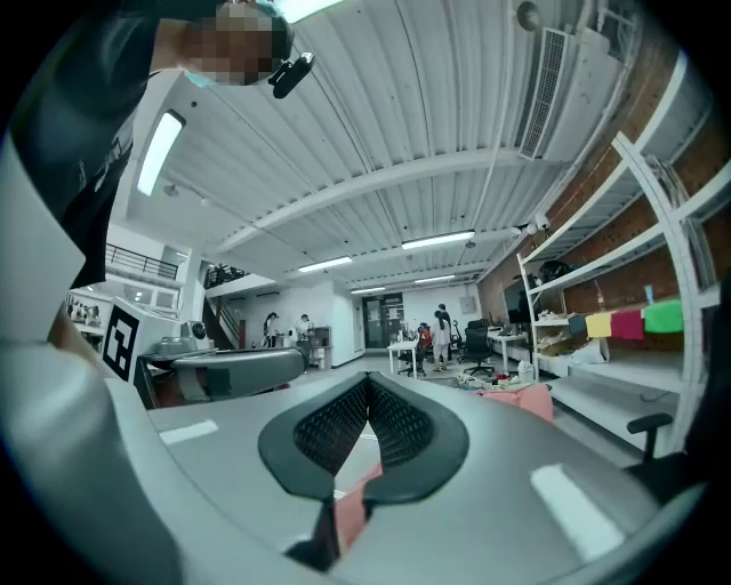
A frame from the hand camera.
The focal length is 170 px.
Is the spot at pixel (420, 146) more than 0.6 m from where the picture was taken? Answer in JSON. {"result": true}
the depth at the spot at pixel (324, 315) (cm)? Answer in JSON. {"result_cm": 498.9}
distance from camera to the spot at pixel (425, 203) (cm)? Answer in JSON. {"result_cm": 233.3}
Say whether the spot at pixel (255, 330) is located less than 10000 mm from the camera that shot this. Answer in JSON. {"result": true}
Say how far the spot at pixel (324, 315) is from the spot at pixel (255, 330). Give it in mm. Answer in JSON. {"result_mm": 2636}
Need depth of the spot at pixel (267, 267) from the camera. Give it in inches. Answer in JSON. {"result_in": 163.9}
